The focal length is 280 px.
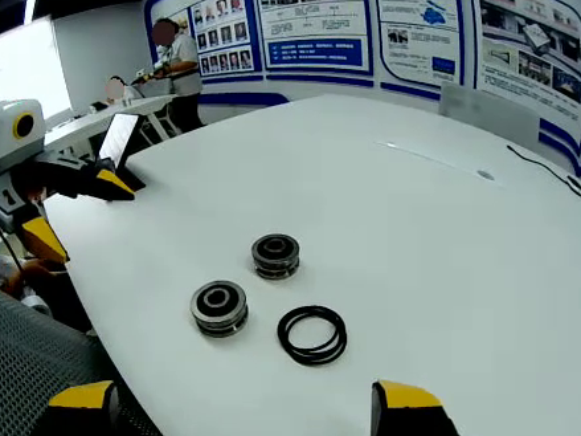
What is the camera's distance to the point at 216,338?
183 mm

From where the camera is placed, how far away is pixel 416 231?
0.29m

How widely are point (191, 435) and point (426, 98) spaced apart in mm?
2380

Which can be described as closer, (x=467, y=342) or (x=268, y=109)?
(x=467, y=342)

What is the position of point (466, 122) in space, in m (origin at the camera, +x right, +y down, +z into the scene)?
(0.706, -0.393, 0.907)

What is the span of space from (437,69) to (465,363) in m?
2.23

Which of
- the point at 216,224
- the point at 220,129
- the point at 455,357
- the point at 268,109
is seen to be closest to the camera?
the point at 455,357

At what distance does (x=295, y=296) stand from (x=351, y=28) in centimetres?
243.1

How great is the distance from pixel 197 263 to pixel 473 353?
0.26m

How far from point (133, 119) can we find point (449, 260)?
47.8 centimetres

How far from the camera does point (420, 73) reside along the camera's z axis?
1817 millimetres

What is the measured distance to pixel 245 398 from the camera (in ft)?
0.47

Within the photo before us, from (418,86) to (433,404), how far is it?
234.2cm

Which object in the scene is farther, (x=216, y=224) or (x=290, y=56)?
(x=290, y=56)

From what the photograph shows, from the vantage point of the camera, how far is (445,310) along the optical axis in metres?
0.20

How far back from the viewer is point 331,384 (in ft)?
0.50

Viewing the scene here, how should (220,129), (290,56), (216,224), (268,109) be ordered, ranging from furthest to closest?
(290,56) → (268,109) → (220,129) → (216,224)

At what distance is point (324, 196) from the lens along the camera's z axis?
1.176ft

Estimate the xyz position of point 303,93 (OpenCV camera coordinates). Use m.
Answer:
(0.164, -1.216, 2.557)

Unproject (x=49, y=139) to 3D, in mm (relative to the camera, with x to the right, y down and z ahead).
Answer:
(-1635, -632, 1376)

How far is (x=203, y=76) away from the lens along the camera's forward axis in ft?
10.39

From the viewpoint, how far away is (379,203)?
1.135 ft
